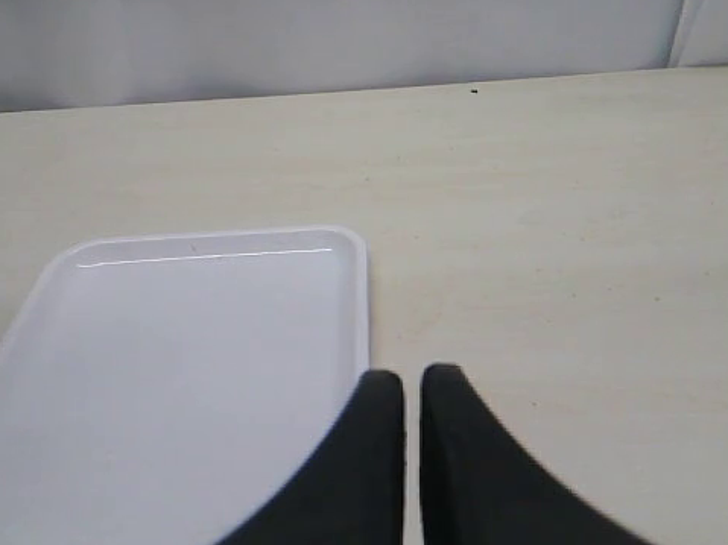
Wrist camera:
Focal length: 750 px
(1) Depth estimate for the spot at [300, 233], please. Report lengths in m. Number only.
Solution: 0.476
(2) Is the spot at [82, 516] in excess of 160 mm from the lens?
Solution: Yes.
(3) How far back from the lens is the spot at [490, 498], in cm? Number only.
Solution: 7.6
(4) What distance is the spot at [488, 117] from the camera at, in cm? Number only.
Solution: 62.3
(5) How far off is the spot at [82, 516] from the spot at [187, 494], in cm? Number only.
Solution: 4.4
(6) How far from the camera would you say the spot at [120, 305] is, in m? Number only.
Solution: 0.447
